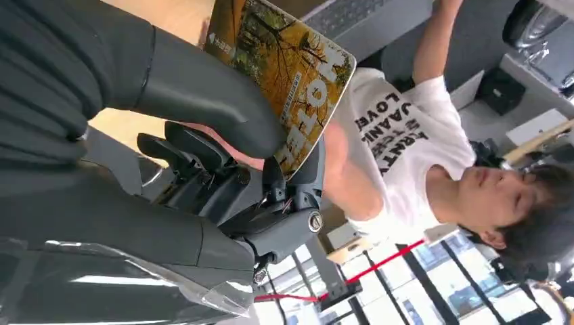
Operator: What's the camera depth reading for point column 340, row 313? A rough figure will do.
Robot: 14 ft.
Operator: Camera-to-point column 91, row 139 range? A rough figure will do.
Robot: 4 ft.
Operator: Compute the norm of the vector from point column 474, row 135 to point column 416, row 286. A rough figure will do.
Robot: 8 ft.
Operator: Is point column 542, row 157 more than 5.5 ft from where the picture was taken? Write 1 for yes and 0 for no.
Robot: 1
Operator: is point column 468, row 302 more distant from the lens than point column 474, row 135
Write 1 for yes and 0 for no.
Robot: 1
Operator: what's the real distance point column 416, row 281 to point column 468, row 302
A rough figure will do.
Robot: 2 ft.
